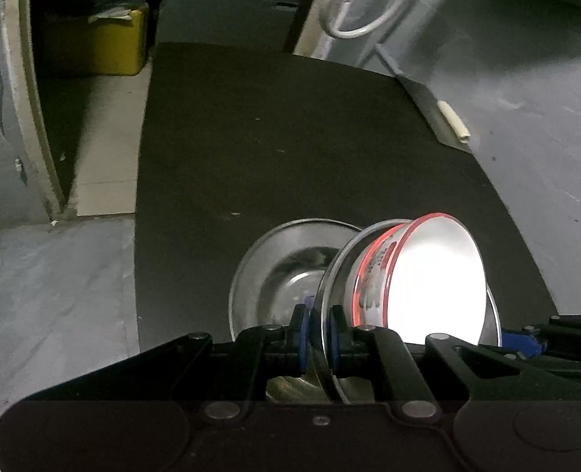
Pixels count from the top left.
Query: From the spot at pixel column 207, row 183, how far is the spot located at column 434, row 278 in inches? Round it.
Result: distance from the spot at pixel column 207, row 183 to the spot located at column 434, row 278 is roughly 8 inches
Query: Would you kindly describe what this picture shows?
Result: A black gripper is at a dark tabletop with round, shiny metal dishes and a white, red-rimmed cup-like object, with a grey floor to the left and a yellow container in the background.
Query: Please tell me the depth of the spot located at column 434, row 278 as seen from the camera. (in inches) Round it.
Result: In camera coordinates, the spot located at column 434, row 278 has a depth of 7 inches.
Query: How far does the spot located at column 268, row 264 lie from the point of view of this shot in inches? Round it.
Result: The distance from the camera to the spot located at column 268, row 264 is 9 inches.
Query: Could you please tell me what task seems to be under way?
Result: Handling metal dishes and a cup
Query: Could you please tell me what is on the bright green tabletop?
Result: The tabletop is actually dark, nearly black, and it has shiny metal dishes and a red-rimmed white item on it or held above it.
